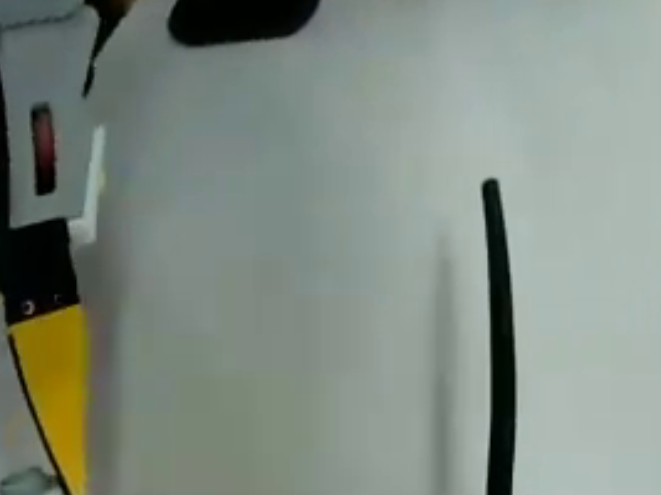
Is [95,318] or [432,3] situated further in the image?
[432,3]

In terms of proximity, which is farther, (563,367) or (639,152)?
(639,152)

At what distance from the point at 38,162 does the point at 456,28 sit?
0.25 metres

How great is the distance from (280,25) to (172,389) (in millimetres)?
217

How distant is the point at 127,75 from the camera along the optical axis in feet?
0.99

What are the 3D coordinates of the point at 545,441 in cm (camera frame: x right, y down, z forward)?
(6.6, 6.3, 14.8)

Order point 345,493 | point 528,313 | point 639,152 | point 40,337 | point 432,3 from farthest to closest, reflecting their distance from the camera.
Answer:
point 432,3 → point 639,152 → point 528,313 → point 345,493 → point 40,337

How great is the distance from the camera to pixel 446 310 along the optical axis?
0.18 metres

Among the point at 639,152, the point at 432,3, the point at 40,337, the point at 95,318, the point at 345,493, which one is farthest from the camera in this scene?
the point at 432,3

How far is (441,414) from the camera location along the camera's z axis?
0.16 m

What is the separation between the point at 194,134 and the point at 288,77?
0.06 meters

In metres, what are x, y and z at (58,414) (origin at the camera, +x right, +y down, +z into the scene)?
(-0.071, 0.039, 0.115)

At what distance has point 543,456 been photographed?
14.5 centimetres

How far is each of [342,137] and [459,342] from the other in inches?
4.52

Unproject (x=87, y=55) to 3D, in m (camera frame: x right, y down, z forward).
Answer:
(-0.074, -0.054, 0.134)

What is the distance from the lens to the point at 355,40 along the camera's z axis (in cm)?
29.3

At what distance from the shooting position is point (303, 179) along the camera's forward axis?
0.23 metres

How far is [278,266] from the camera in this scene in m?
0.20

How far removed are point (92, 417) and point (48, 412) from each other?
2.56 inches

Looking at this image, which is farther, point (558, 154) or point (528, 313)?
point (558, 154)

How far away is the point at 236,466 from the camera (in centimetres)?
15.7

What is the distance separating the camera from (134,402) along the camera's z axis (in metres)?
0.17

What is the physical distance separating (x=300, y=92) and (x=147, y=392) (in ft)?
0.54
